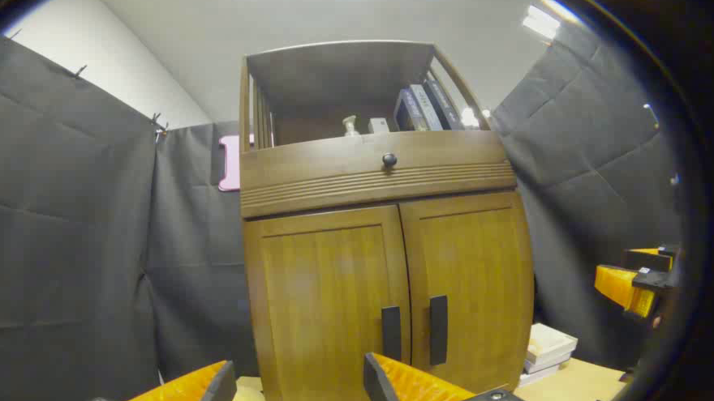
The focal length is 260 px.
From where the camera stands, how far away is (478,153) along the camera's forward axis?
45.2cm

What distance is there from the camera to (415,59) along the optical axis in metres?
0.721

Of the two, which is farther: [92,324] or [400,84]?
[400,84]

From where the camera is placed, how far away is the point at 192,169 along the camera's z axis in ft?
2.491

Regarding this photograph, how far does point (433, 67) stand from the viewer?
0.756 metres

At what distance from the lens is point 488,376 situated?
32.1cm

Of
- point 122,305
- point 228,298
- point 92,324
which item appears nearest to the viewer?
point 92,324

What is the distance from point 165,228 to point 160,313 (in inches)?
13.60

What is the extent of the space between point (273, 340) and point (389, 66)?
0.877 meters

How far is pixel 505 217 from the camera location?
15.77 inches

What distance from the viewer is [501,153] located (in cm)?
44.8

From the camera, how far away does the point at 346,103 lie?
32.70 inches

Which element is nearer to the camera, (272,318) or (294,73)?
(272,318)

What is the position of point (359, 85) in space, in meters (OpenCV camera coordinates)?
(0.030, -0.425, 0.775)

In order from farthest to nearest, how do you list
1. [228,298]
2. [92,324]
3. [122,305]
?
[228,298], [122,305], [92,324]

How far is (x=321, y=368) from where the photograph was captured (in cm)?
34.5

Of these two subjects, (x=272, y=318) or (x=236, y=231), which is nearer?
(x=272, y=318)

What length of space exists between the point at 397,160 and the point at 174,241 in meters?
0.731

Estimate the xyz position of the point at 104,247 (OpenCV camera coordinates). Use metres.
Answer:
(-0.659, 0.119, 0.432)

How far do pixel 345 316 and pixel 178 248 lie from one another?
25.16 inches

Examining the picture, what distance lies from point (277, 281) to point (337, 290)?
10.1 centimetres

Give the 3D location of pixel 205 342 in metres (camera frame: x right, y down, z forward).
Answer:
(-0.474, 0.526, 0.619)

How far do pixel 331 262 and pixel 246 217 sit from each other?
176 millimetres
